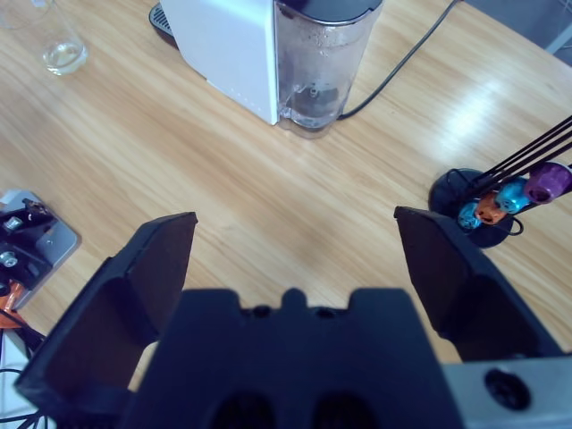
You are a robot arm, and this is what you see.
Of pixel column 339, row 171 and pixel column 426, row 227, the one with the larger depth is pixel column 339, row 171.
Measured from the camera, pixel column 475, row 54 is 0.428 metres away.
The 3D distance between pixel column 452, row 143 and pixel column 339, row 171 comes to 0.173 metres.
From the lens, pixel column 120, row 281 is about 0.071 metres away.
